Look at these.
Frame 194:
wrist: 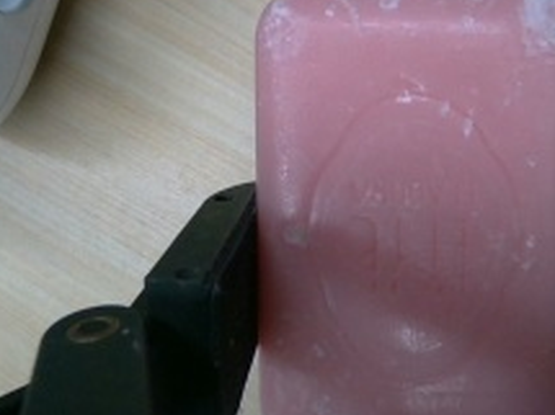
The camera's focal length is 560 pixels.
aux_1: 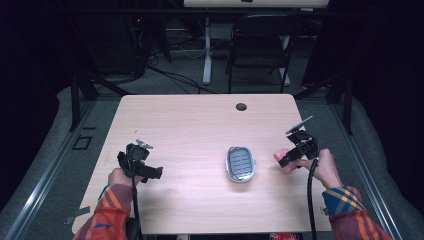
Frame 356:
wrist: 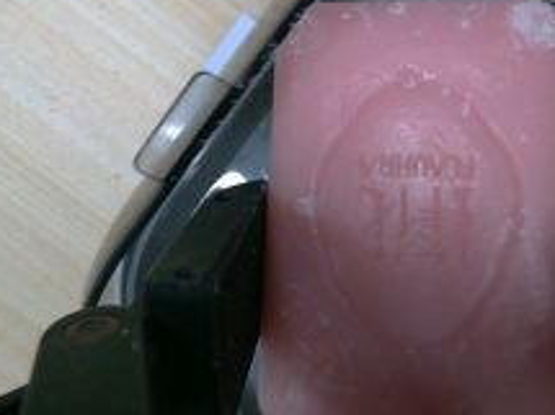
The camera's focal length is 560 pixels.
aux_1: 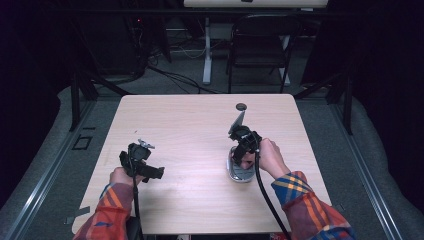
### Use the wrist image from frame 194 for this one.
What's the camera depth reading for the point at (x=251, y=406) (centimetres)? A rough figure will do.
Roughly 18 cm

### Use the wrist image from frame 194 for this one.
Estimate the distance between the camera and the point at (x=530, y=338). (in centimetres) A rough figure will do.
Roughly 8 cm

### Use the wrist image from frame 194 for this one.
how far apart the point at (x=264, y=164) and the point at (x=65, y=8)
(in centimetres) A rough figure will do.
Roughly 13 cm

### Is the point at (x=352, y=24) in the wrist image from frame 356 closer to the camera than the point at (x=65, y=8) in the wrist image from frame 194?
Yes

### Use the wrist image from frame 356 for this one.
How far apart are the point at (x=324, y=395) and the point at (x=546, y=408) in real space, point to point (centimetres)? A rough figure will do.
Roughly 3 cm

